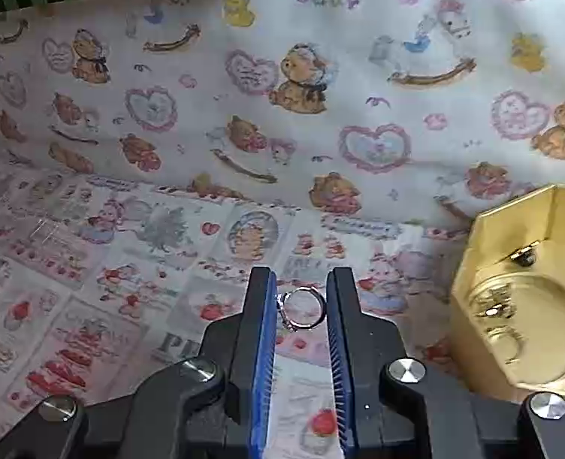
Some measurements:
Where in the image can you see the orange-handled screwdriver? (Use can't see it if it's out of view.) can't see it
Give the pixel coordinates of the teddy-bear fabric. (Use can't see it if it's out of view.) (451, 77)
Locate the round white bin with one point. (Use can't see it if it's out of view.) can't see it
